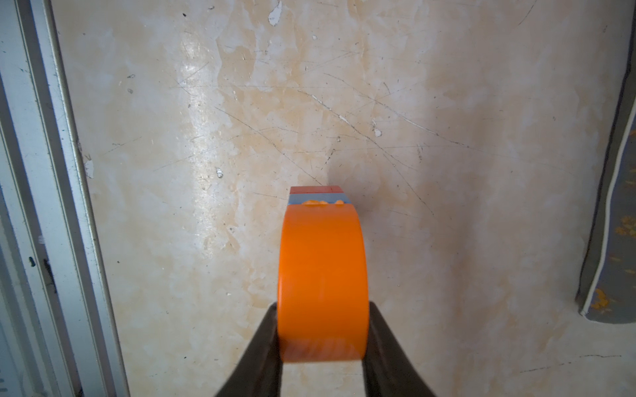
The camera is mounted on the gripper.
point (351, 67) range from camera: 18.6 centimetres.
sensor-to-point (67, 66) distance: 16.7 centimetres.
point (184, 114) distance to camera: 18.1 centimetres.
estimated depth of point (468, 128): 20.8 centimetres.
